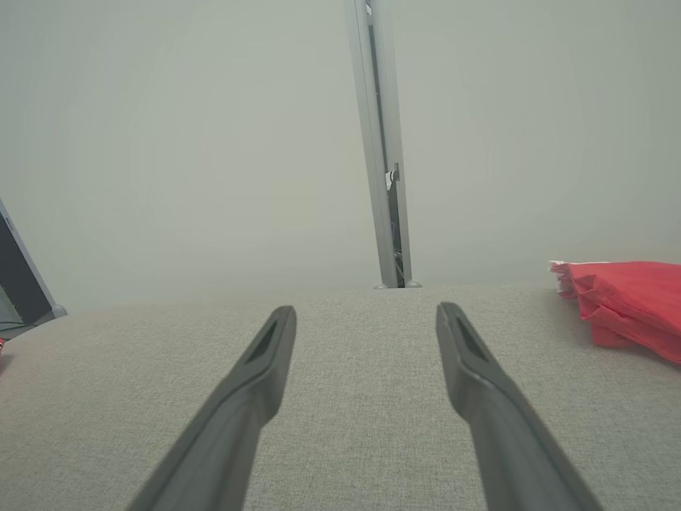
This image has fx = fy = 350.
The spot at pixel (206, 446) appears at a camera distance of 0.061 m.
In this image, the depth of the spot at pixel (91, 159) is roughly 0.840 m.
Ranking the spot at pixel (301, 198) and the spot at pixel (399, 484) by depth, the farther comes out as the spot at pixel (301, 198).
